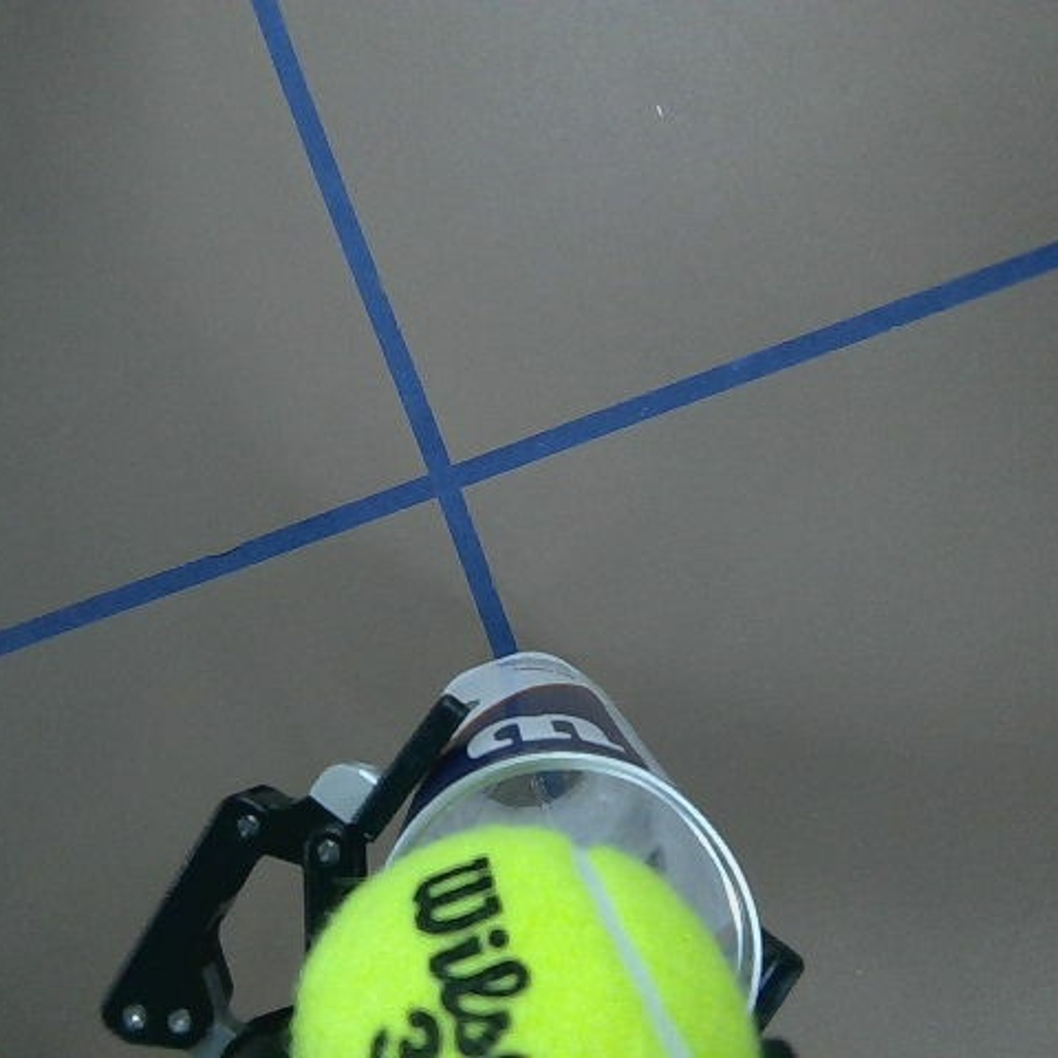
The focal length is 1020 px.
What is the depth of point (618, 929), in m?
0.12
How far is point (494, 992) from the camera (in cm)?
10.8
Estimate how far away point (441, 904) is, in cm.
12.2
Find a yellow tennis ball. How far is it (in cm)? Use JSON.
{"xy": [505, 942], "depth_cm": 11.3}
